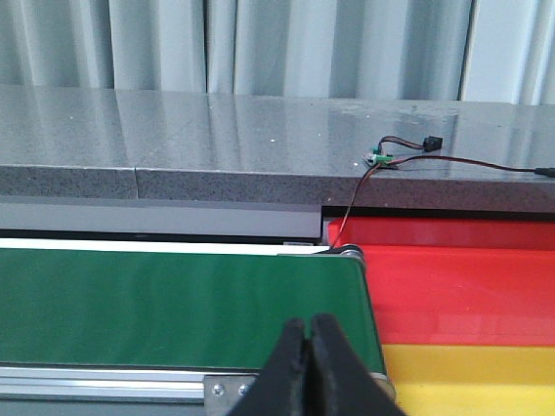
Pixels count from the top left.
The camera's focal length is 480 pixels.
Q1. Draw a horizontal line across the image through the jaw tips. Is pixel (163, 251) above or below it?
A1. above

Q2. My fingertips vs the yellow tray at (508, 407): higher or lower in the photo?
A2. higher

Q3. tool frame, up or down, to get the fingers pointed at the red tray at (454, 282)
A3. down

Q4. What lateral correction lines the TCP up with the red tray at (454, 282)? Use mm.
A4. right by 156 mm

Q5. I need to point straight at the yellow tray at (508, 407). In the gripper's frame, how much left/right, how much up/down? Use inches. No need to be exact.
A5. right by 6 in / down by 7 in

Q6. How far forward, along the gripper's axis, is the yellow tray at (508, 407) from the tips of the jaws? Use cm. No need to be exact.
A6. 19 cm

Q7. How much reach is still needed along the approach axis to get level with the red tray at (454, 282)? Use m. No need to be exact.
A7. 0.37 m

